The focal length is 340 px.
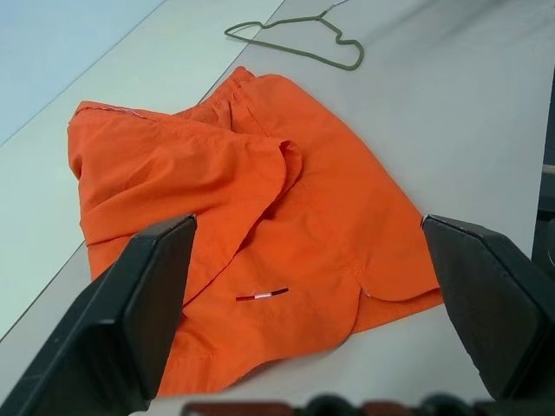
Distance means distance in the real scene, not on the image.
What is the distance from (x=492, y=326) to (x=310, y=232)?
0.190 m

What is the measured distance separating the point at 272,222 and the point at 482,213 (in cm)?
15.0

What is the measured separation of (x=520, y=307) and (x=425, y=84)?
32.0 cm

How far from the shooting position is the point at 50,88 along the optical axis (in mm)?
618

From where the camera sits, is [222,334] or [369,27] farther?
[369,27]

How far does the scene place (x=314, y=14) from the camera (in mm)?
503

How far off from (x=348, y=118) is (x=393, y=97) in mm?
48

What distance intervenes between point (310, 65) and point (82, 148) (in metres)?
0.275

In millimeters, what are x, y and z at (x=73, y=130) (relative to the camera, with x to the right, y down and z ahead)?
(-205, -80, 343)

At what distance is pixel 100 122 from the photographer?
0.331 meters

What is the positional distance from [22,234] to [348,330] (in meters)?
0.404

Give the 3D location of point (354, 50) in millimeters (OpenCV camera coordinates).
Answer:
(94, -193, 410)

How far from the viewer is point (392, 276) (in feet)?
0.704

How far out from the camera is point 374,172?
26.2cm

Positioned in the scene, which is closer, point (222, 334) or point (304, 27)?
point (222, 334)

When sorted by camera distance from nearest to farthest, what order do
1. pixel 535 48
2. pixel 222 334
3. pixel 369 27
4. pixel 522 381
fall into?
pixel 522 381 < pixel 222 334 < pixel 535 48 < pixel 369 27

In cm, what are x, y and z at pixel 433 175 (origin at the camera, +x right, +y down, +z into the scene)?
(12.2, -2.7, 26.4)

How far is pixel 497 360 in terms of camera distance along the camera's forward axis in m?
0.069

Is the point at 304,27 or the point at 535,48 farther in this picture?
the point at 304,27

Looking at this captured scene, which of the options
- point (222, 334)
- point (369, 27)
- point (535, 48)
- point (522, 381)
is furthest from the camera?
point (369, 27)

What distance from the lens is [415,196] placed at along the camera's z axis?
0.258m

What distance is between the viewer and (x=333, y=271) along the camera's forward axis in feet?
0.757

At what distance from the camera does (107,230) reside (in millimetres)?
300
